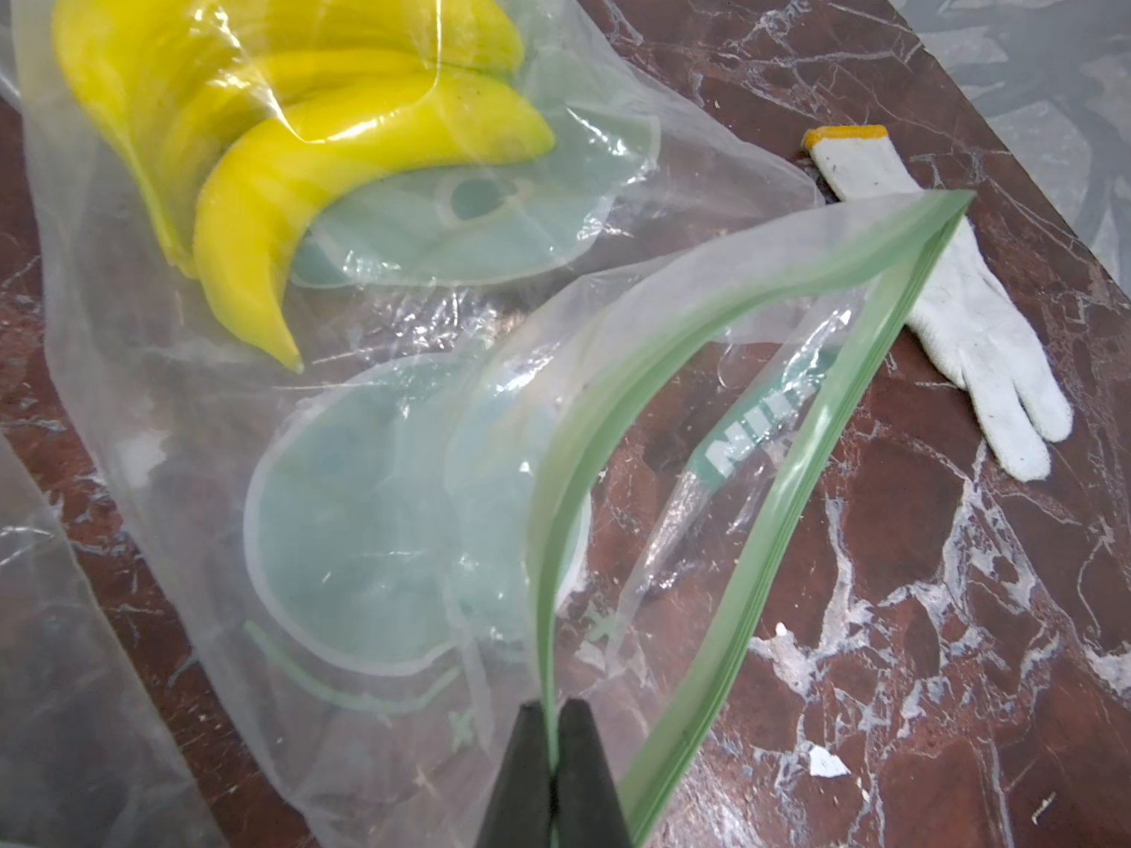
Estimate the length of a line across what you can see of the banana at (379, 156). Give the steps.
Actual size ≈ 13.0 cm
Endpoints: (211, 306), (474, 73)
Apparent size = √((474 − 211)² + (306 − 73)²) = 351 px
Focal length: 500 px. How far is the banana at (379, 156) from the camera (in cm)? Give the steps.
Distance = focal length × actual size / apparent size = 500 × 13.0 / 351 = 18.5 cm
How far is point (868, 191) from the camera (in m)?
0.292
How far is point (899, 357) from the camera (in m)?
0.261
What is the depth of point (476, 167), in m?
0.211
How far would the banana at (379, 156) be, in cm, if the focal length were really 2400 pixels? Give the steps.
Distance = focal length × actual size / apparent size = 2400 × 13.0 / 351 = 88.9 cm
